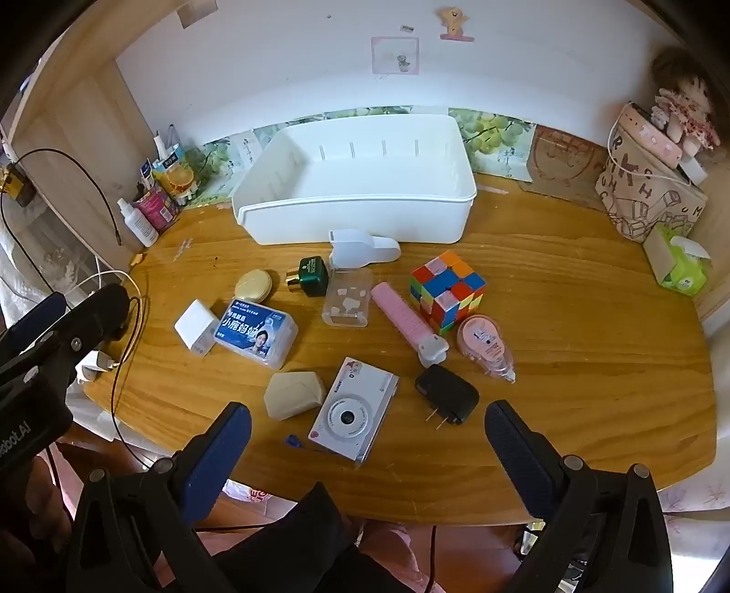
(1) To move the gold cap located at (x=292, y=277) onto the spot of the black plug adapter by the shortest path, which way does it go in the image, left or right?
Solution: right
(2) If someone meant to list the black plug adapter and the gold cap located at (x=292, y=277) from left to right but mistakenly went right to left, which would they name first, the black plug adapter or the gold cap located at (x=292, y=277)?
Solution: the black plug adapter
